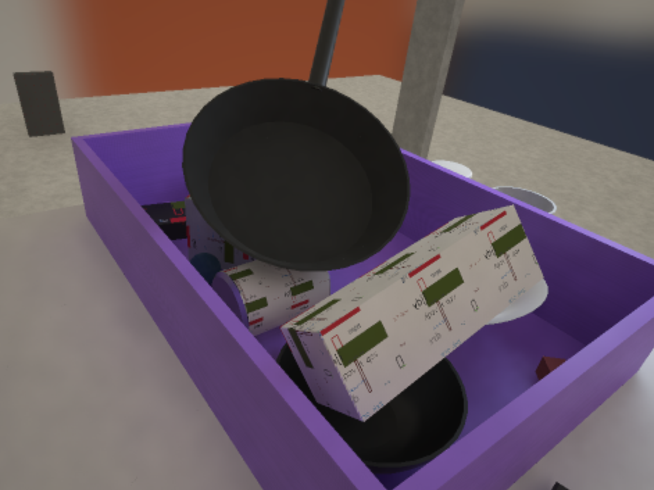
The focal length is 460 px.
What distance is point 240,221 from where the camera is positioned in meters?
0.471

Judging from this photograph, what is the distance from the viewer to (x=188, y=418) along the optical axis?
384 millimetres

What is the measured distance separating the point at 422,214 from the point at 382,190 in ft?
0.523

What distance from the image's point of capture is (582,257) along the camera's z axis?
50.8cm

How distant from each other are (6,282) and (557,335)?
2.098 ft

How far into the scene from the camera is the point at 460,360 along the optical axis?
0.484 m

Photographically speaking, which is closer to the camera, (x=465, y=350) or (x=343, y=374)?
(x=343, y=374)

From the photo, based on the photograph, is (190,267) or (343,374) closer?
(343,374)

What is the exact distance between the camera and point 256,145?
521mm

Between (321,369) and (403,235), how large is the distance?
418 mm

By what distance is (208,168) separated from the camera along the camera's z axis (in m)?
0.487

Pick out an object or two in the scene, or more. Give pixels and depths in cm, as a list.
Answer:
- box (411,311): 32.6 cm
- can (270,293): 44.3 cm
- pan (297,167): 52.3 cm

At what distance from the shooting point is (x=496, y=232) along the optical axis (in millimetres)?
375

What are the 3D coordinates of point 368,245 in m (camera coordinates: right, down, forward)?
(0.042, 0.000, 0.474)

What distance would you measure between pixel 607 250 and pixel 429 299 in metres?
0.261

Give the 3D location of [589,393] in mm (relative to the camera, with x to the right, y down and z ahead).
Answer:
(208, 119, 380)

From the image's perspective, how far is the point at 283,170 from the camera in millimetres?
516
